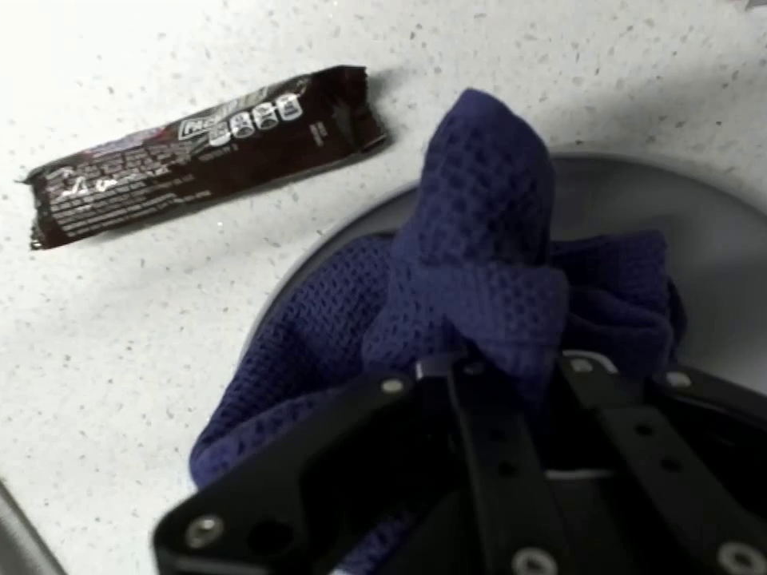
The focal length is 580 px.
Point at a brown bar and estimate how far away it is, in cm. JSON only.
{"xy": [296, 126], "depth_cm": 19.3}
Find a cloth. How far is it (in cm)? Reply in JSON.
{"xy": [470, 280], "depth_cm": 12.8}
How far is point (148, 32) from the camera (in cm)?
21.1
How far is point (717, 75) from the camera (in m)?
0.200
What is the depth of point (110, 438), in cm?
28.3
